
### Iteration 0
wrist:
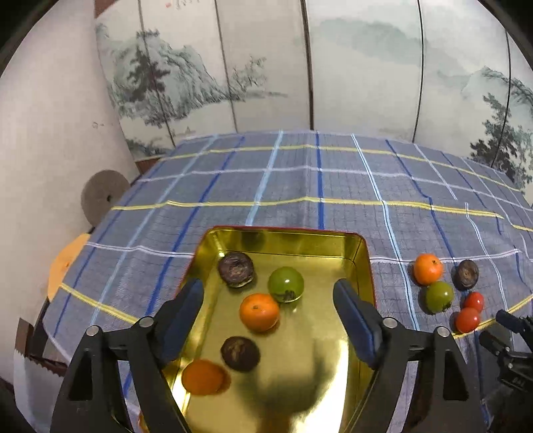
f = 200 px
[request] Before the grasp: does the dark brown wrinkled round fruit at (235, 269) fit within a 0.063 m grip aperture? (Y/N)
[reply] Y
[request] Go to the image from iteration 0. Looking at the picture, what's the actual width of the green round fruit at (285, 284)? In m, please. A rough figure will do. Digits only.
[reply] 0.04

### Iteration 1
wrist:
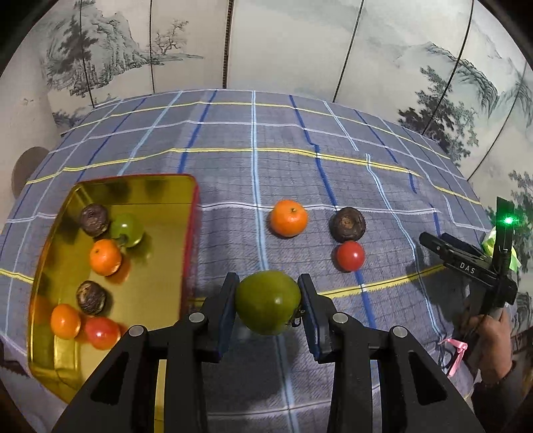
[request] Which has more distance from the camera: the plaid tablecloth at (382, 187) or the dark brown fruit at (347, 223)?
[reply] plaid tablecloth
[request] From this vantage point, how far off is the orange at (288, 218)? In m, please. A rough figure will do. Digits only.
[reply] 0.20
